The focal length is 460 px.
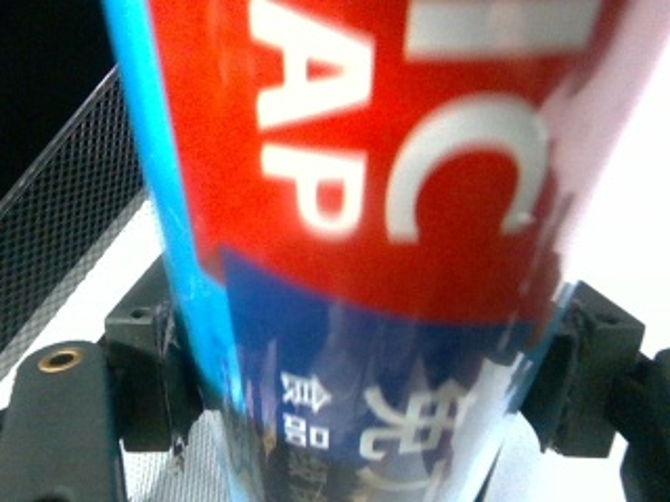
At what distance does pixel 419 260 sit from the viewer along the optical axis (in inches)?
1.81

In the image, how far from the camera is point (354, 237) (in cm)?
4.4

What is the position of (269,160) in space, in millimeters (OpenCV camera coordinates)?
(-6, -8, 41)

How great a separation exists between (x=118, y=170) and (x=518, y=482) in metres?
0.23

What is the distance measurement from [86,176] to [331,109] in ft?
0.66

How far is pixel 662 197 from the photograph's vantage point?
249mm

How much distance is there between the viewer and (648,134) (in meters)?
0.27

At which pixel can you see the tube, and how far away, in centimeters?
[363, 210], 4.2 centimeters

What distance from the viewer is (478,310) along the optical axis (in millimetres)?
52

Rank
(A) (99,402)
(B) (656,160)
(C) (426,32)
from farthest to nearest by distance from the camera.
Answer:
(B) (656,160) > (A) (99,402) > (C) (426,32)

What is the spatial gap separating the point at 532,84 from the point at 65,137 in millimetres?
197

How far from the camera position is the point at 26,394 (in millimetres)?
57

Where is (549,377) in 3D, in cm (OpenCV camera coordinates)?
(3.7, 2.2, 8.1)

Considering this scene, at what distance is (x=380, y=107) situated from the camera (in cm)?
3.7

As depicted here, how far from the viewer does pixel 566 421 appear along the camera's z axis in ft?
0.26

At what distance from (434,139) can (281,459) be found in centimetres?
5.3

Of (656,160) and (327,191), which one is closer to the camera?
(327,191)

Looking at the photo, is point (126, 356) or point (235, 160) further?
point (126, 356)
